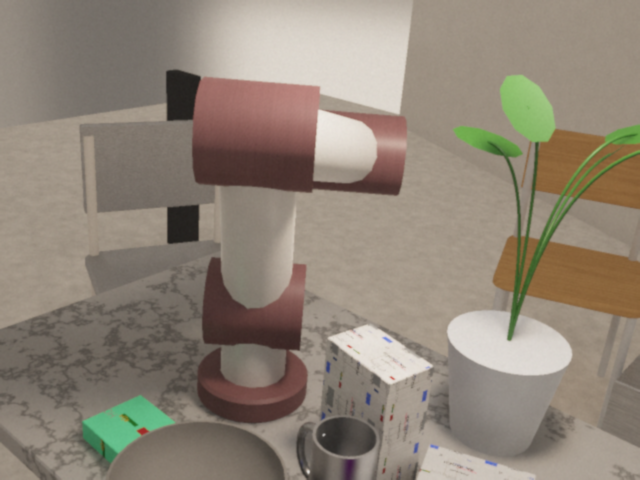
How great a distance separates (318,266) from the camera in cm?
328.2

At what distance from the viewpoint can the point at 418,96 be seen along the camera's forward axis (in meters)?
5.46

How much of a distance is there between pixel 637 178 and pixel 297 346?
5.988ft

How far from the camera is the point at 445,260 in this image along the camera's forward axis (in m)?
3.45

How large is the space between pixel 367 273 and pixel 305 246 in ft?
1.23

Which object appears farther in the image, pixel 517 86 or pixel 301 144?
pixel 517 86

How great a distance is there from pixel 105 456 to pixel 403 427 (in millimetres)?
339

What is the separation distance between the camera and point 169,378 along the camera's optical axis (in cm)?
98.6

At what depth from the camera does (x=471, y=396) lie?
863mm

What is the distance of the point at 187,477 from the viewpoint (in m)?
0.81

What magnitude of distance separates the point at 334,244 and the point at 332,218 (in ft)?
1.10

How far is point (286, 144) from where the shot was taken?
0.70 m

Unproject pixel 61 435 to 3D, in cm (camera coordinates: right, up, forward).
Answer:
(-30.5, -23.1, 86.4)

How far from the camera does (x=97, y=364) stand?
1003mm

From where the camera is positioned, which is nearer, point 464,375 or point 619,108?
point 464,375

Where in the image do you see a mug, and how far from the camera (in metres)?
(340,442), 0.773 metres

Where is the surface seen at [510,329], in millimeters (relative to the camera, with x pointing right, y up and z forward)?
(228, -107, 877)

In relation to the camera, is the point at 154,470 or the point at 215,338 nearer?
the point at 154,470
